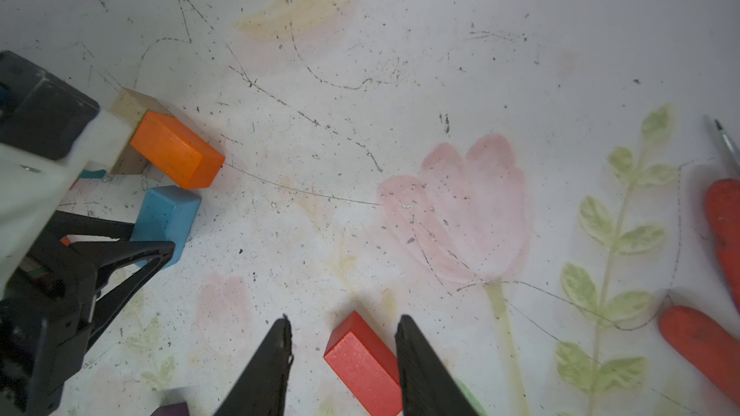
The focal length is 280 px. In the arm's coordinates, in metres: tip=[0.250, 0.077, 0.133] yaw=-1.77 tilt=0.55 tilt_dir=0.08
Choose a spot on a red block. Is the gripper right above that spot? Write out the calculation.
Red block: pixel (359, 357)
Going straight down, the gripper lands at: (367, 257)
Error right in the picture ≈ -0.004 m
Error up in the picture ≈ -0.058 m
Picture right, in the arm's axes = (cos(yaw), sin(yaw)) = (cos(-1.77), sin(-1.77)) = (-0.198, -0.980)
Picture up, in the arm's axes = (-sin(yaw), cos(yaw)) = (0.980, -0.198)
Move = error right × picture right + error up × picture up = -0.004 × (-0.198, -0.980) + (-0.058) × (0.980, -0.198) = (-0.056, 0.015) m
Target = tip + move = (0.250, 0.077) + (-0.056, 0.015) = (0.194, 0.092) m
Length of the move = √((-0.056)² + 0.015²) = 0.058 m
Lined up (within 0.02 m)? 0.058 ≥ 0.02, so no
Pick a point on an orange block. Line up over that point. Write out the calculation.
Orange block: pixel (163, 140)
Going straight down, the gripper lands at: (367, 257)
Error right in the picture ≈ -0.153 m
Error up in the picture ≈ 0.082 m
Picture right, in the arm's axes = (cos(yaw), sin(yaw)) = (cos(-1.77), sin(-1.77)) = (-0.198, -0.980)
Picture up, in the arm's axes = (-sin(yaw), cos(yaw)) = (0.980, -0.198)
Move = error right × picture right + error up × picture up = -0.153 × (-0.198, -0.980) + 0.082 × (0.980, -0.198) = (0.111, 0.134) m
Target = tip + move = (0.250, 0.077) + (0.111, 0.134) = (0.361, 0.211) m
Length of the move = √(0.111² + 0.134²) = 0.174 m
Already lined up (within 0.02 m)? 0.174 ≥ 0.02, so no
